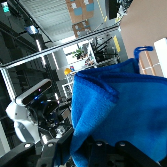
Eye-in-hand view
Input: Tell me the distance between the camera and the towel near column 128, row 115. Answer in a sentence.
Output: The scene depth at the towel near column 128, row 115 is 14.8cm.
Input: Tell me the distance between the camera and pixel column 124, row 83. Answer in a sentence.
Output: The scene depth at pixel column 124, row 83 is 14.3cm.
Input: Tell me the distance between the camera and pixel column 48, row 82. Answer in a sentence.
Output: The scene depth at pixel column 48, row 82 is 36.6cm.
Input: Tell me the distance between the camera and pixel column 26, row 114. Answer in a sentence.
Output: The scene depth at pixel column 26, row 114 is 34.0cm.
